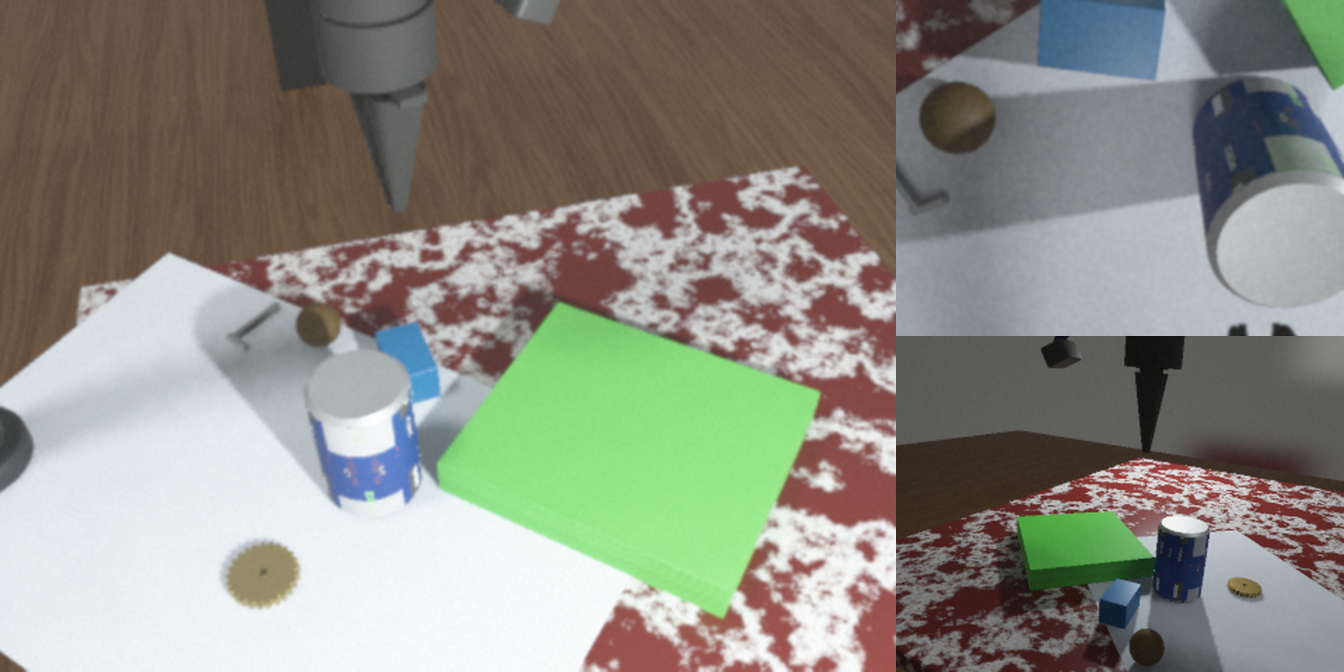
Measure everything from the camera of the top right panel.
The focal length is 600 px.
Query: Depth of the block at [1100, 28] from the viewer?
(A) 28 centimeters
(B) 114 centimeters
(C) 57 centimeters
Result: A
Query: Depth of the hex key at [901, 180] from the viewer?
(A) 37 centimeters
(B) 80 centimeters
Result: A
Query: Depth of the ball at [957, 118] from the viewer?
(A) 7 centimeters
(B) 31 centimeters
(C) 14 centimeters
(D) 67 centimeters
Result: B
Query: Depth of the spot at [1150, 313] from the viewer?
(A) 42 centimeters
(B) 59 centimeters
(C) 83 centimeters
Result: A
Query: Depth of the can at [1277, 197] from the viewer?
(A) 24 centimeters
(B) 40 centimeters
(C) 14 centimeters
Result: A
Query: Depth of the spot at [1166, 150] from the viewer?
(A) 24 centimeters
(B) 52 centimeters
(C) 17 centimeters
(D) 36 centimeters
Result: D
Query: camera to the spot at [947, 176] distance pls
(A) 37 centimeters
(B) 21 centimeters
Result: A
